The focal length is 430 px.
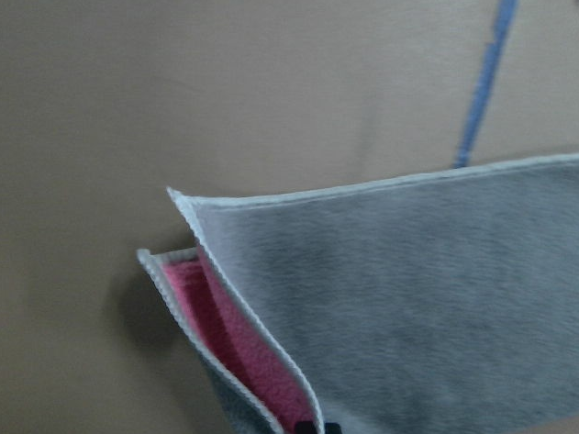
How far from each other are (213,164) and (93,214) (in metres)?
0.057

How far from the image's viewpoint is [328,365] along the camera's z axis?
0.201 metres

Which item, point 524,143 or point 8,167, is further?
point 524,143

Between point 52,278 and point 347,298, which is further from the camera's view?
point 347,298

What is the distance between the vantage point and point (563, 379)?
0.723ft

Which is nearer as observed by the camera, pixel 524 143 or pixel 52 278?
pixel 52 278

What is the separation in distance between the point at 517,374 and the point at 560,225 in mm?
81

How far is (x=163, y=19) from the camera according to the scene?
0.195 m

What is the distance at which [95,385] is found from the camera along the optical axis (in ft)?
0.606

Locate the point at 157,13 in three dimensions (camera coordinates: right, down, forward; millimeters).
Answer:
(-60, -93, 194)

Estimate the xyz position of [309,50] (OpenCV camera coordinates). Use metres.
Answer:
(0.010, -0.079, 0.202)

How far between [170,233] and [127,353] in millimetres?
56

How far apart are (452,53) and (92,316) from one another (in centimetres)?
20.9

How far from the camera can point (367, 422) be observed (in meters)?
0.203

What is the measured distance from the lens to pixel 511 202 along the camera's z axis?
22.3 centimetres

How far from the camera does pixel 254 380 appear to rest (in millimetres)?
172

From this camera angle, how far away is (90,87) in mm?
190

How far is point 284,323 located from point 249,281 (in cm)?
2.6

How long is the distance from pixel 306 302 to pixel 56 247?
0.376ft

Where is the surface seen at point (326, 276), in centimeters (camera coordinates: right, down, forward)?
(1.8, 2.9, 20.8)

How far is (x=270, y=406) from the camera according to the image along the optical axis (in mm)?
169
